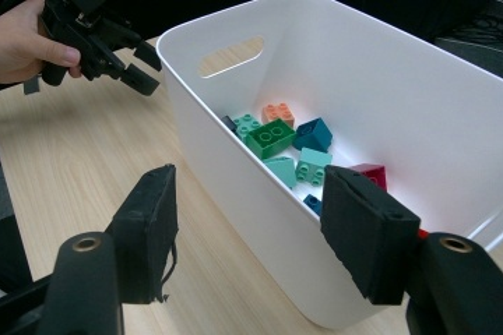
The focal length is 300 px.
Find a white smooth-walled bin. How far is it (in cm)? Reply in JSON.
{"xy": [419, 113], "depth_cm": 26.3}
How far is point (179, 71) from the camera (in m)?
0.288
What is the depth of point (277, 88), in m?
0.378
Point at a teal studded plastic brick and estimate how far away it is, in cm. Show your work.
Position in the image: (315, 159)
Endpoints: (308, 182), (317, 151)
Span in pixels = sqrt((317 - 308)^2 + (182 - 151)^2) = 32 px
Physical span ≈ 3.4 cm
Depth = focal length * physical span / span in pixels = 300 * 3.4 / 32 = 31.9 cm
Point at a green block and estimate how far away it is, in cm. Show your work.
Position in the image: (280, 164)
Endpoints: (274, 157), (297, 180)
Span in pixels = sqrt((297 - 274)^2 + (180 - 157)^2) = 33 px
Physical span ≈ 3.5 cm
Depth = focal length * physical span / span in pixels = 300 * 3.5 / 33 = 31.8 cm
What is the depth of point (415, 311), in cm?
6.7
